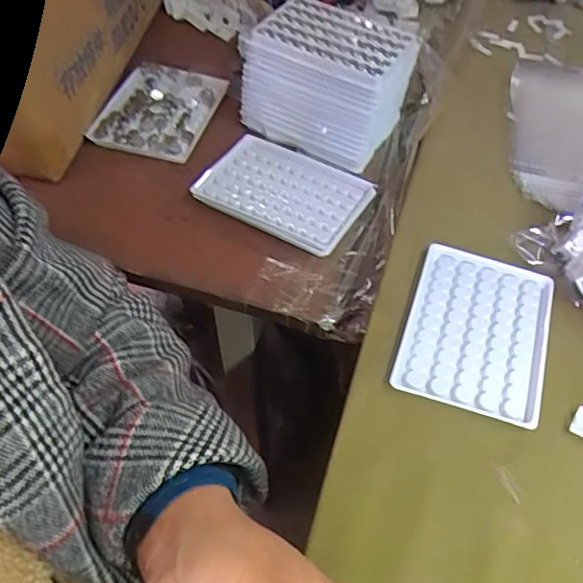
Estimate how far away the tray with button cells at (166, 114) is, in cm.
51.9
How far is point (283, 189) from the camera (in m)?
0.471
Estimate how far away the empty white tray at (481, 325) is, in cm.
37.3
